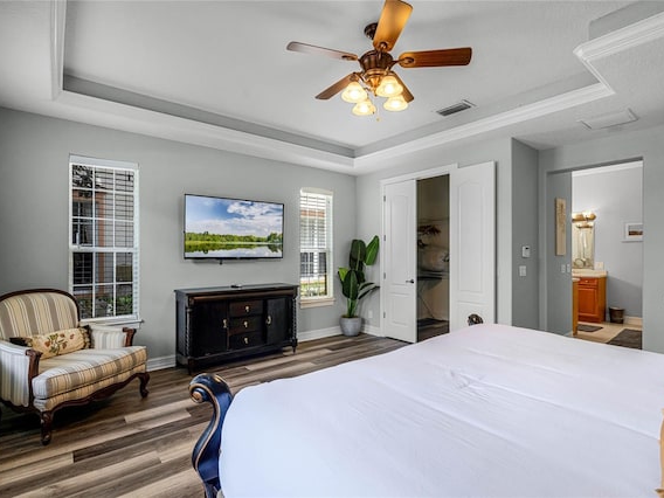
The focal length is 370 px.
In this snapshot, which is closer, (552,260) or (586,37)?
(586,37)

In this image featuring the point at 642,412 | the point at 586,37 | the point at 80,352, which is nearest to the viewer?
the point at 642,412

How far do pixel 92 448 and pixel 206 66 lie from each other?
289 centimetres

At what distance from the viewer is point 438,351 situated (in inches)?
79.8

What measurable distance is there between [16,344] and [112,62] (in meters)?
2.28

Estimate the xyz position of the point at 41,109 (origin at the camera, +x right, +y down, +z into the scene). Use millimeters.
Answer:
(-2536, -1221, 3299)

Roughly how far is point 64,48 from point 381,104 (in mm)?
2690

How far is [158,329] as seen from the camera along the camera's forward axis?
4.04m

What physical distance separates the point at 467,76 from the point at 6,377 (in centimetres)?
419

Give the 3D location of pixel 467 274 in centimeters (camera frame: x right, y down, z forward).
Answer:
(159, 30, 435)

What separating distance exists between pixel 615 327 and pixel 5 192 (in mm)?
8256

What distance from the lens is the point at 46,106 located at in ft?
10.6

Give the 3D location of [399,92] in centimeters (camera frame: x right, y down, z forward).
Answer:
(44, -102, 243)

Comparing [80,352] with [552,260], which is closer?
[80,352]

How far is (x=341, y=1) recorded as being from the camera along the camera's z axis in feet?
7.44

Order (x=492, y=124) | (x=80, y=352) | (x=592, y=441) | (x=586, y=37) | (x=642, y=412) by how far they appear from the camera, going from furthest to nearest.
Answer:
(x=492, y=124), (x=80, y=352), (x=586, y=37), (x=642, y=412), (x=592, y=441)

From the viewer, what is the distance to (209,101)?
374cm

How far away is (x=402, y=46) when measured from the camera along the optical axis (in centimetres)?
273

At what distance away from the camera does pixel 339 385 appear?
59.9 inches

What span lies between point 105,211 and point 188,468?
9.00 feet

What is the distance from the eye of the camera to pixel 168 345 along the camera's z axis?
4.12 meters

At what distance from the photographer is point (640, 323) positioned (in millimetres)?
6267

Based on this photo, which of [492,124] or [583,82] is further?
[492,124]
